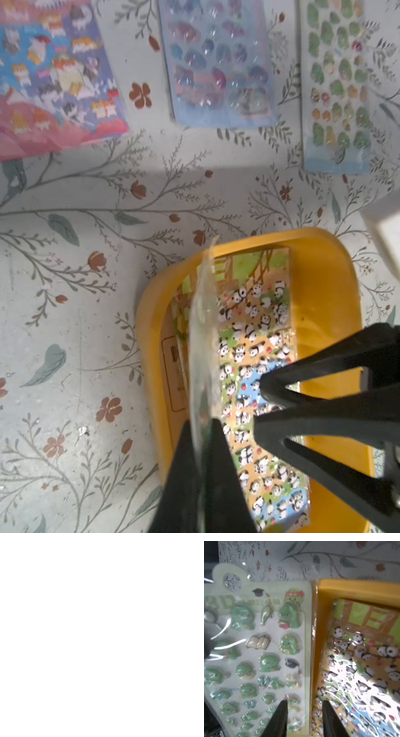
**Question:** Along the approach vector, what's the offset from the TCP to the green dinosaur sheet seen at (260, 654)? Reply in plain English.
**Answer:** Looking down the gripper's axis, the fingertips are behind the green dinosaur sheet seen at (260, 654) by 1.9 cm.

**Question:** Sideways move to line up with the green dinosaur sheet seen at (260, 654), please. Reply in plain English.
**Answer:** The TCP must translate sideways to align with the green dinosaur sheet seen at (260, 654), by 3.7 cm to the left.

